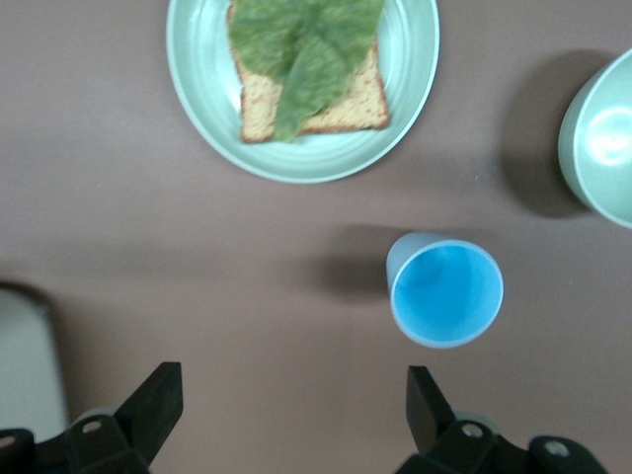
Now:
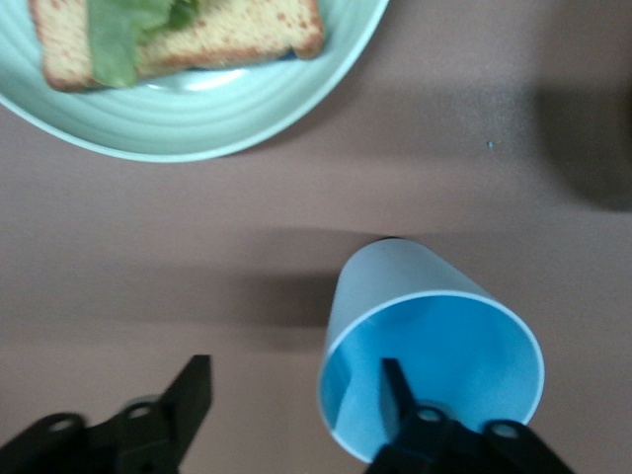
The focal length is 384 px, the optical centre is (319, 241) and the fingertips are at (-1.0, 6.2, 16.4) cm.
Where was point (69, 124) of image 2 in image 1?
[248, 160]
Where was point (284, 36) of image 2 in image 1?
[369, 120]
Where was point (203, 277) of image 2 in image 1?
[308, 253]
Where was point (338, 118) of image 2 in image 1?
[391, 162]
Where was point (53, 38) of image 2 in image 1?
[250, 117]
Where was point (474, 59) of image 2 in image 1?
[466, 132]
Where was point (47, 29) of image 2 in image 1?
[248, 113]
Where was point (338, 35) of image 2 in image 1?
[394, 118]
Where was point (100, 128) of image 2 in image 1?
[262, 163]
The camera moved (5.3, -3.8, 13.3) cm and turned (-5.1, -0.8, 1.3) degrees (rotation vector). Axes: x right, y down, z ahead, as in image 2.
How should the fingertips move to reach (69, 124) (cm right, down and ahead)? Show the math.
Match in image 1: (248, 160)
Lens distortion: small
Without the rotation = (248, 160) rotated by (5.1, 0.8, -1.3) degrees = (250, 125)
Disparity in x = 250 - 69 = 181 px
Pixels from centre = 250 - 319 = -69 px
Depth = (focal length * move right - pixels from centre * move ahead) / disparity = (384 * 5.3 - (-69) * 13.3) / 181 = (2035.2 - (-917.7)) / 181 = 2952.9 / 181 = 16.3 cm
Right of the camera = (x - centre x) * depth / focal length = (69 - 319) * 16.3 / 384 = -10.6 cm
Down from the camera = (y - centre y) * depth / focal length = (124 - 241) * 16.3 / 384 = -5.0 cm
Offset = (right, down, depth) - fingertips = (-10.6, -5.0, 16.3) - (-1.0, 6.2, 16.4) = (-9.6, -11.2, -0.1) cm
Between the fingers? no
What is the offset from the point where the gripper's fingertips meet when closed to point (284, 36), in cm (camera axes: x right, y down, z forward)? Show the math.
Match in image 1: (369, 120)
Lens distortion: small
Without the rotation = (369, 120) rotated by (5.1, 0.8, -1.3) degrees = (373, 80)
Disparity in x = 373 - 284 = 89 px
Pixels from centre = 373 - 319 = 54 px
Depth = (focal length * move right - pixels from centre * move ahead) / disparity = (384 * 5.3 - 54 * 13.3) / 89 = (2035.2 - 718.2) / 89 = 1317 / 89 = 14.8 cm
Right of the camera = (x - centre x) * depth / focal length = (284 - 319) * 14.8 / 384 = -1.3 cm
Down from the camera = (y - centre y) * depth / focal length = (36 - 241) * 14.8 / 384 = -7.9 cm
Offset = (right, down, depth) - fingertips = (-1.3, -7.9, 14.8) - (-1.0, 6.2, 16.4) = (-0.3, -14.1, -1.6) cm
Between the fingers? no
